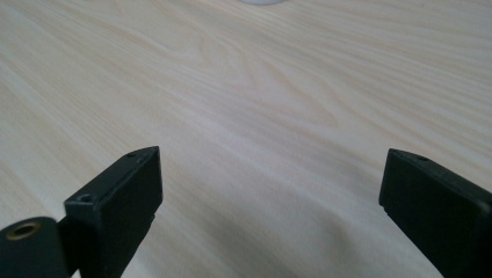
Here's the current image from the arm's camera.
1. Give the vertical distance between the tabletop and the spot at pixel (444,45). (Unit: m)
0.000 metres
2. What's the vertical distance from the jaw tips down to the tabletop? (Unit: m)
0.024 metres
